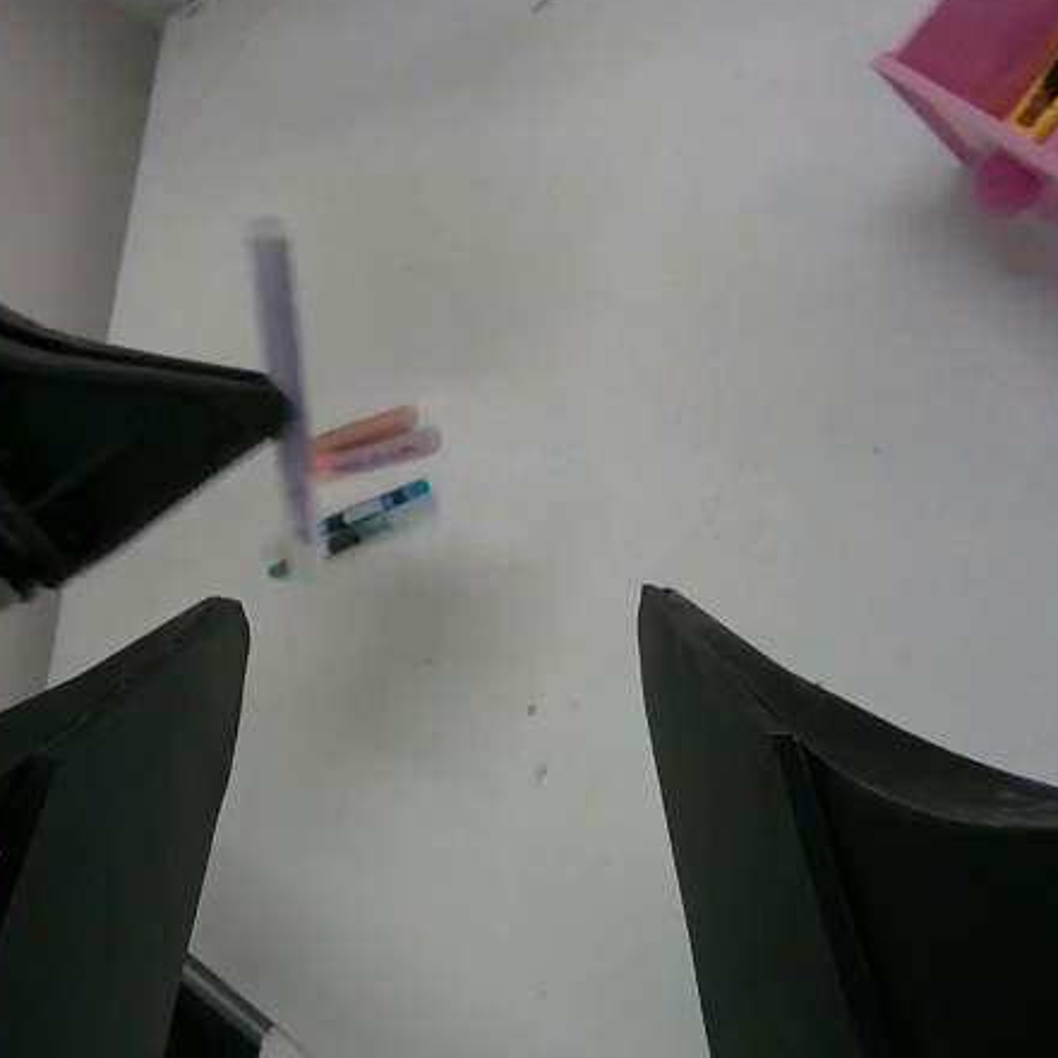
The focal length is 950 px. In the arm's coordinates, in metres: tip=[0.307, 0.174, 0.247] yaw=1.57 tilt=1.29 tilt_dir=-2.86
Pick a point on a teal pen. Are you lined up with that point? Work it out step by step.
Teal pen: at (363, 521)
Where the gripper would land if lowered straight down: (952, 692)
Gap right in the image ≈ -0.280 m
Gap up in the image ≈ 0.111 m
Image right, in the arm's axes = (cos(yaw), sin(yaw)) = (cos(1.57), sin(1.57)) = (0.001, 1.000)
Image up, in the arm's axes = (-sin(yaw), cos(yaw)) = (-1.000, 0.001)
Move = gap right × image right + gap up × image up = -0.280 × (0.001, 1.000) + 0.111 × (-1.000, 0.001) = (-0.111, -0.280) m
Goal = tip + move = (0.307, 0.174) + (-0.111, -0.280) = (0.196, -0.106) m
Distance to move = √((-0.111)² + (-0.280)²) = 0.301 m
Lined up (within 0.02 m)? 0.301 ≥ 0.02, so no
